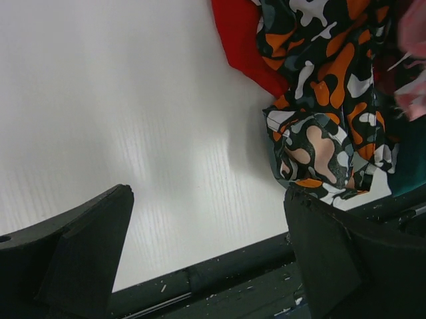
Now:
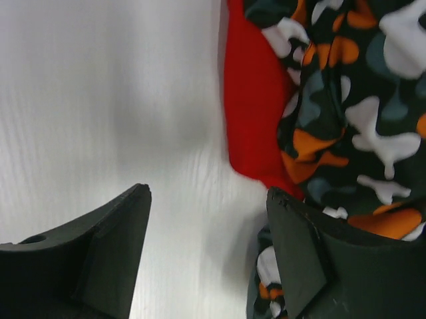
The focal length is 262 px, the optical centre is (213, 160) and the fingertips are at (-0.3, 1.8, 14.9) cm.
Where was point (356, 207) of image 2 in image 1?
[314, 54]
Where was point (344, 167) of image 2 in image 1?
[302, 42]
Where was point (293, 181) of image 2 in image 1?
[274, 70]
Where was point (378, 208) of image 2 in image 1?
[327, 45]
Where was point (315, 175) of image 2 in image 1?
[287, 57]
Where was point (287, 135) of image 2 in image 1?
[262, 41]
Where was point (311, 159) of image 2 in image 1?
[283, 53]
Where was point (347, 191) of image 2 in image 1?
[306, 49]
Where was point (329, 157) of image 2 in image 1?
[293, 44]
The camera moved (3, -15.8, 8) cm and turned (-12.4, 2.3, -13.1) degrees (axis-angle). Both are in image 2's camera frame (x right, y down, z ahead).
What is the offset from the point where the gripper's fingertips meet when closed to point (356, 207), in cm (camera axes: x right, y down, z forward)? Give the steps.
In image 1: (314, 54)
Lens distortion: small
With the camera's turn undone = (314, 54) rotated by (12.4, -2.3, 13.1) degrees = (343, 12)
Shift in y = 12 − 207 = -195 px
Pixels from centre = 12 − 160 = -148 px
Depth = (focal length × move down − pixels from centre × move ahead) / shift = (262 × (-15.8) − (-148) × 8) / (-195) = (-4139.6 − (-1184)) / (-195) = -2955.6 / (-195) = 15.2 cm
Right of the camera = (x − centre x) × depth / focal length = (356 − 213) × 15.2 / 262 = 8.3 cm
Down from the camera = (y − centre y) × depth / focal length = (207 − 160) × 15.2 / 262 = 2.7 cm
Offset = (right, down, depth) − fingertips = (8.3, 2.7, 15.2) − (-0.3, 1.8, 14.9) = (8.6, 0.9, 0.3) cm
Would the fingertips close on that exact spot? no
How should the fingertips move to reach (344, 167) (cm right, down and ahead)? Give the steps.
In image 1: (302, 42)
Lens distortion: small
With the camera's turn undone = (302, 42) rotated by (12.4, -2.3, 13.1) degrees = (334, -5)
Shift in y = -5 − 167 = -172 px
Pixels from centre = -5 − 160 = -165 px
Depth = (focal length × move down − pixels from centre × move ahead) / shift = (262 × (-15.8) − (-165) × 8) / (-172) = (-4139.6 − (-1320)) / (-172) = -2819.6 / (-172) = 16.4 cm
Right of the camera = (x − centre x) × depth / focal length = (344 − 213) × 16.4 / 262 = 8.2 cm
Down from the camera = (y − centre y) × depth / focal length = (167 − 160) × 16.4 / 262 = 0.4 cm
Offset = (right, down, depth) − fingertips = (8.2, 0.4, 16.4) − (-0.3, 1.8, 14.9) = (8.5, -1.4, 1.5) cm
Would the fingertips close on that exact spot? no
